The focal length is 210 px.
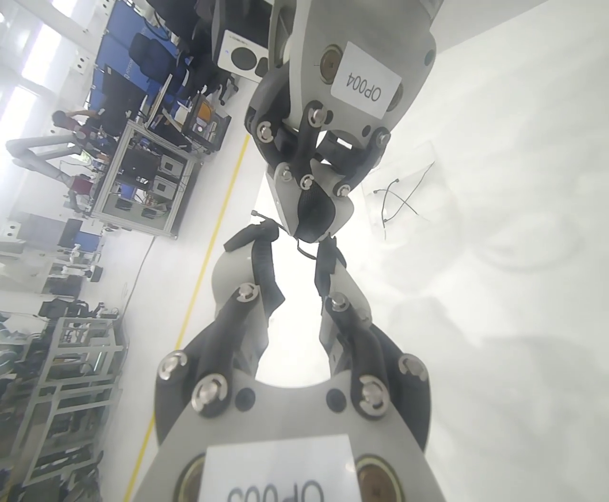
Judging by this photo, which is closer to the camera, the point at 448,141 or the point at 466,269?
the point at 466,269

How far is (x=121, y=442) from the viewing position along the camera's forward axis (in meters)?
2.380

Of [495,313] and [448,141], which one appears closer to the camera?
[495,313]

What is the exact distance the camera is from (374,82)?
9.7 centimetres

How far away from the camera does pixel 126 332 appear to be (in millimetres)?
3435

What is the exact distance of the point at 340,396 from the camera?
0.202 feet

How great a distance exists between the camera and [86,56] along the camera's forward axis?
3.530m

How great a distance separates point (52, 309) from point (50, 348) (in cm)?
202.2

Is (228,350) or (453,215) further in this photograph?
(453,215)

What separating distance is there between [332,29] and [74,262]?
6.524 metres

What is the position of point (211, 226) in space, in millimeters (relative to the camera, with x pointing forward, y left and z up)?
(2333, 896, 252)

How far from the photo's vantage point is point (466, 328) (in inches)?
8.57

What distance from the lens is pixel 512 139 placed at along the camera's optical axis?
233 millimetres

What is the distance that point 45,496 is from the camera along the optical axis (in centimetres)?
234.0

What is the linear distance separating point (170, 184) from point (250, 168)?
1495mm

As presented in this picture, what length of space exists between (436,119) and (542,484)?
0.387 meters

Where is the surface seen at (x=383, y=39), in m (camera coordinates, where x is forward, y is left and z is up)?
(0.088, -0.038, 0.087)
